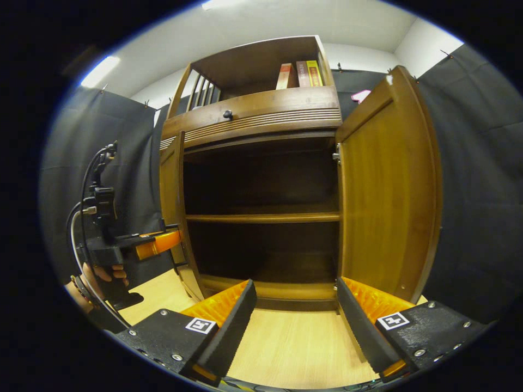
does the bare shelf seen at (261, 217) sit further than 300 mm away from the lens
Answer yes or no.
Yes.
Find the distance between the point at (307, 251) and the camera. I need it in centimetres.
80.7 cm.
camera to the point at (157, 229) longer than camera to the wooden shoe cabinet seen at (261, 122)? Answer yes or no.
Yes.
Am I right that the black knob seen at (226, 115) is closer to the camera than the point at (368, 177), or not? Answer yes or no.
No.
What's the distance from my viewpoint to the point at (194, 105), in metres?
0.731 m.
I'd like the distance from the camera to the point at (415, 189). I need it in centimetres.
10.7 cm.
